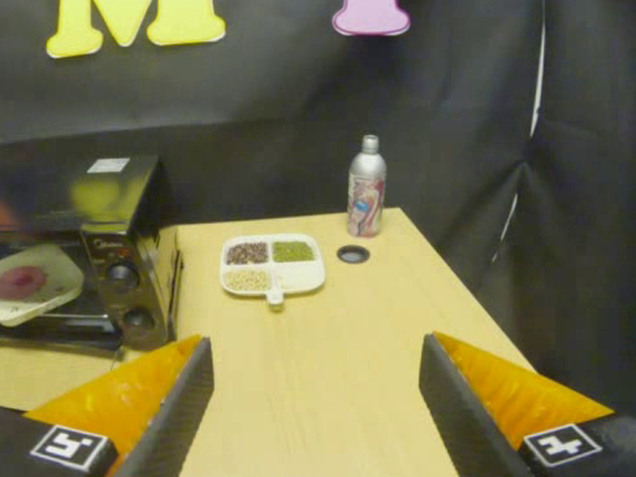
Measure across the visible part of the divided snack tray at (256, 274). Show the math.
Physical size ≈ 15.6 cm
Edges: (220, 268), (323, 268)
Size in the image = 323 - 220 = 103 px
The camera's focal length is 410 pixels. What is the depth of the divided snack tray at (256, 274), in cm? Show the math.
Depth = focal length · physical size / size in the image = 410 · 15.6 / 103 = 62.1 cm
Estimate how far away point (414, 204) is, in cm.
87.7
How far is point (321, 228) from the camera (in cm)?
76.1
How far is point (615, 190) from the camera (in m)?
0.636
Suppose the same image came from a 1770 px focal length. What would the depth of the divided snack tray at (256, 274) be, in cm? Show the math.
Depth = focal length · physical size / size in the image = 1770 · 15.6 / 103 = 268.1 cm
